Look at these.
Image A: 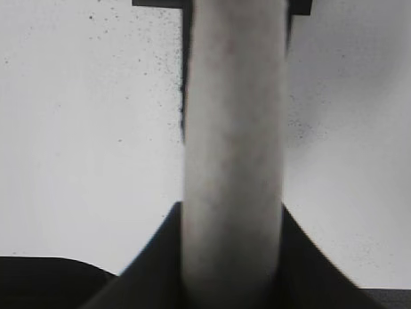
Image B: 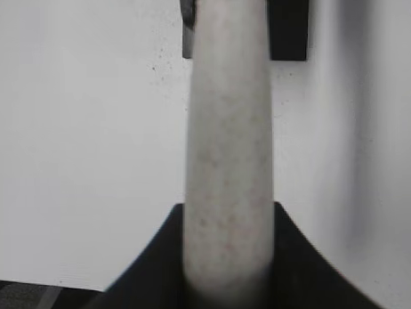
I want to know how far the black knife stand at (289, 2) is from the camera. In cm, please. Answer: 26.5
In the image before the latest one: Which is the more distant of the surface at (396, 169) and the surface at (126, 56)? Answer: surface at (396, 169)
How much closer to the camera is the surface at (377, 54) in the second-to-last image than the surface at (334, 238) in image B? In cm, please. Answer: 7.3
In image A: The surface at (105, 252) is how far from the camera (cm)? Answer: 28.4
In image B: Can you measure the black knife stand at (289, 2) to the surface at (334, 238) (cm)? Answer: 15.1
